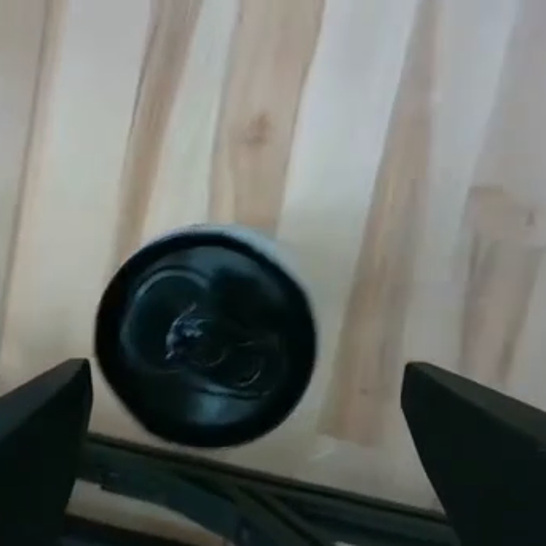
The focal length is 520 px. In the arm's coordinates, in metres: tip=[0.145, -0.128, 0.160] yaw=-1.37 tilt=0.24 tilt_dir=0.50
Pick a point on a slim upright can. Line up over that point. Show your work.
Slim upright can: pixel (205, 334)
Going straight down, the gripper lands at: (248, 374)
Offset right in the picture ≈ -0.009 m
Offset up in the picture ≈ 0.009 m
Picture right, in the arm's axes = (cos(yaw), sin(yaw)) = (cos(-1.37), sin(-1.37)) = (0.199, -0.980)
Picture up, in the arm's axes = (-sin(yaw), cos(yaw)) = (0.980, 0.199)
Move = offset right × picture right + offset up × picture up = -0.009 × (0.199, -0.980) + 0.009 × (0.980, 0.199) = (0.007, 0.011) m
New position = tip + move = (0.145, -0.128) + (0.007, 0.011) = (0.152, -0.117) m
Distance to move = √(0.007² + 0.011²) = 0.013 m
Lined up already (within 0.02 m)? 0.013 < 0.02, so yes
